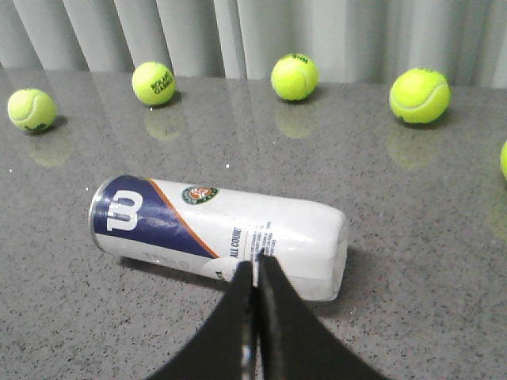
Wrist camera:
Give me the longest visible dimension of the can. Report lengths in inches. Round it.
8 in
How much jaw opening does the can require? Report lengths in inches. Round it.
3 in
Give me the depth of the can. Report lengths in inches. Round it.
12 in
